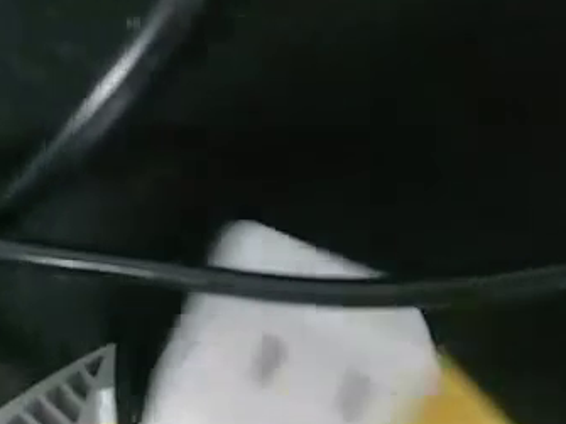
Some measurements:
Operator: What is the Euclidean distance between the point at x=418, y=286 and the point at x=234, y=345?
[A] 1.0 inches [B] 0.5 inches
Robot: [A]
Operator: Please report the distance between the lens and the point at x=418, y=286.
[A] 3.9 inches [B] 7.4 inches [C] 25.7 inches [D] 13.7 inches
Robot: [A]
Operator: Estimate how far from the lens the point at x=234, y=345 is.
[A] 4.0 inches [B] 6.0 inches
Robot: [A]
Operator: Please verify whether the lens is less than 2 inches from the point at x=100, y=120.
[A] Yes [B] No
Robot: [B]
